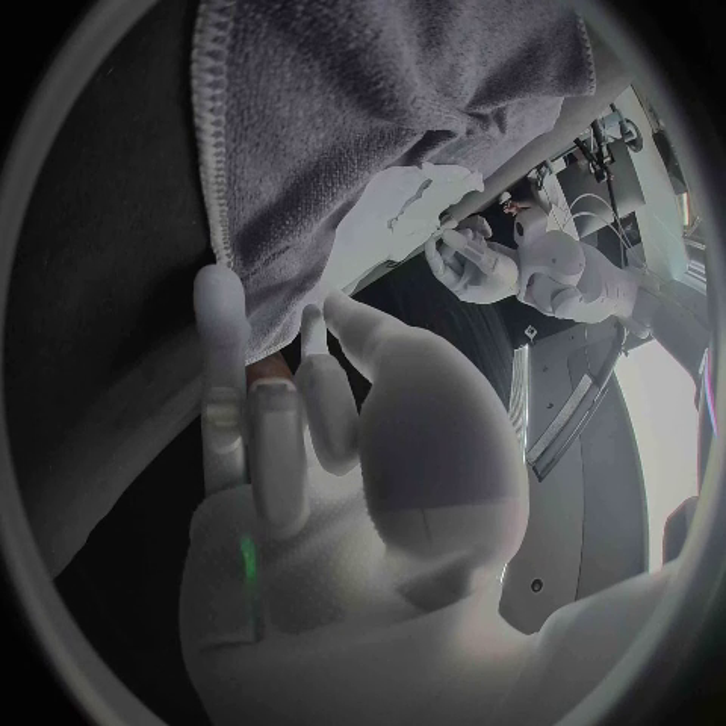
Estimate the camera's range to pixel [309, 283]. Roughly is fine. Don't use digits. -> six inches
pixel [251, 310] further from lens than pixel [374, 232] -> no
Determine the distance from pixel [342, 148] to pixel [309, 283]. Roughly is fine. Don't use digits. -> four inches
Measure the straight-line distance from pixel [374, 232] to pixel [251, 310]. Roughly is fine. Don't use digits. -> four inches
